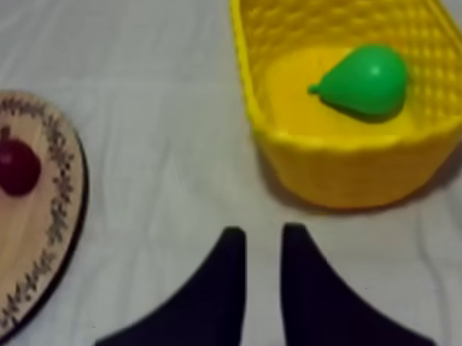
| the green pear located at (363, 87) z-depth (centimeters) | 39.5 |
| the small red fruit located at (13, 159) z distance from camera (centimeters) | 36.8 |
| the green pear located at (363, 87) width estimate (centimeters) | 7.1 |
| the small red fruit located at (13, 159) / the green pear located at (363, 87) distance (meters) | 0.316 |
